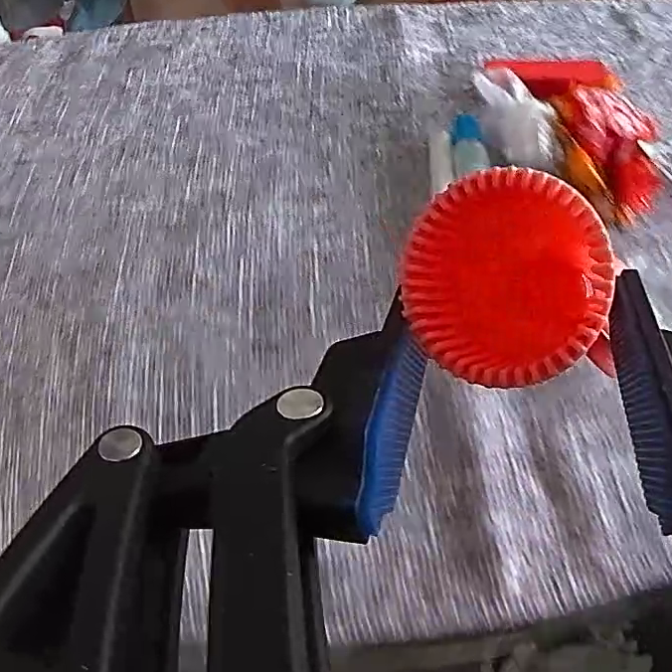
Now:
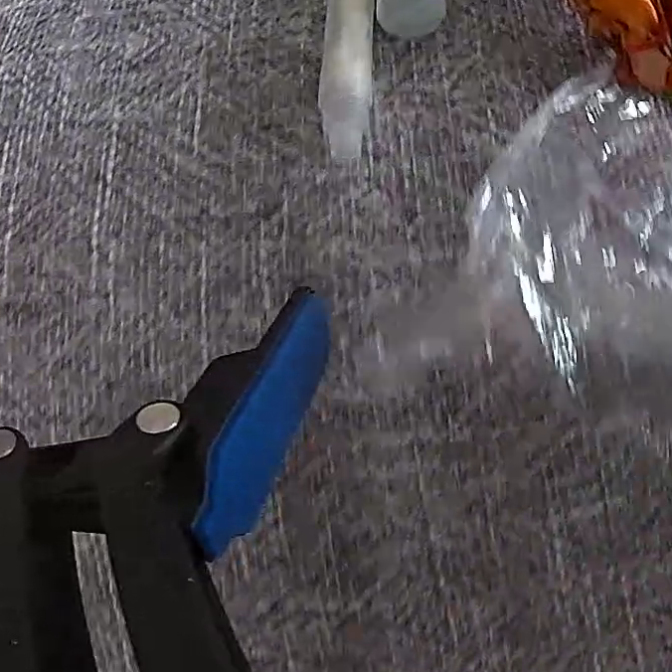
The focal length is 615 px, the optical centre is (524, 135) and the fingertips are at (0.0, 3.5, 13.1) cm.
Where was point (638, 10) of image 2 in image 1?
[593, 181]
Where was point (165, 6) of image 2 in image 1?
[333, 189]
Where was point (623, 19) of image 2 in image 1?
[587, 185]
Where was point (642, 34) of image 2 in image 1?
[597, 192]
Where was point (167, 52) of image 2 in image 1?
[341, 215]
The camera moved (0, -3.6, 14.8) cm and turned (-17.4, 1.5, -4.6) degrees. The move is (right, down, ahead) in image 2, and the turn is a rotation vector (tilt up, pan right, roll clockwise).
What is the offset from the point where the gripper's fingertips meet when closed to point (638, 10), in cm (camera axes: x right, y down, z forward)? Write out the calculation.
In image 1: (593, 181)
Lens distortion: small
Corrected for the turn = (593, 181) rotated by (17.4, -1.5, 4.6) degrees = (582, -3)
Disparity in x = 582 - 638 = -56 px
Pixels from centre = 582 - 524 = 58 px
Depth = (focal length * move right - pixels from centre * move ahead) / disparity = (615 * 0 - 58 * 14.8) / (-56) = (0 - 858.4) / (-56) = -858.4 / (-56) = 15.3 cm
Right of the camera = (x - centre x) * depth / focal length = (638 - 524) * 15.3 / 615 = 2.8 cm
Down from the camera = (y - centre y) * depth / focal length = (10 - 135) * 15.3 / 615 = -3.1 cm
From the fingertips = (right, down, depth) - fingertips = (2.8, -3.1, 15.3) - (0.0, 3.5, 13.1) = (2.8, -6.6, 2.2) cm
Would the fingertips close on that exact spot? no
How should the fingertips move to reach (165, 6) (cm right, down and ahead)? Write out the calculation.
In image 1: (333, 189)
Lens distortion: too large to triangulate
Depth by eye ~ 16.0 cm
Right of the camera ~ -10.9 cm
Down from the camera ~ -3.9 cm
From the fingertips = (right, down, depth) - fingertips = (-10.9, -3.9, 16.0) - (0.0, 3.5, 13.1) = (-10.9, -7.4, 2.9) cm
Would the fingertips close on that exact spot? no
